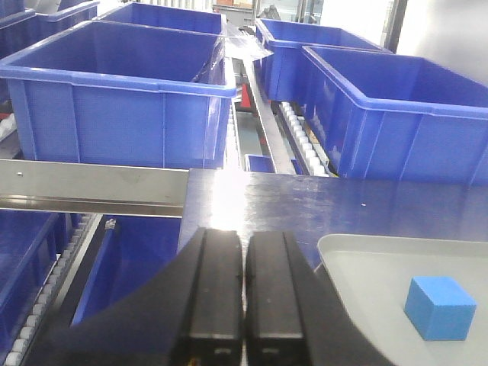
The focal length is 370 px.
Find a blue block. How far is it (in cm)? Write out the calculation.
Pixel: (441, 307)
Opposite edges: (440, 277), (440, 340)
Size in pixels = 340 - 277 = 63 px
Actual size ~ 5.0 cm
Depth = focal length * actual size / size in pixels = 370 * 5.0 / 63 = 29.4 cm
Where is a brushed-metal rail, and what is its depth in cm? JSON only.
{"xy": [92, 187], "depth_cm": 64.7}
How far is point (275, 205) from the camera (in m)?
0.526
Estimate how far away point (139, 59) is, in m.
0.962
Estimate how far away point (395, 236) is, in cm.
47.1
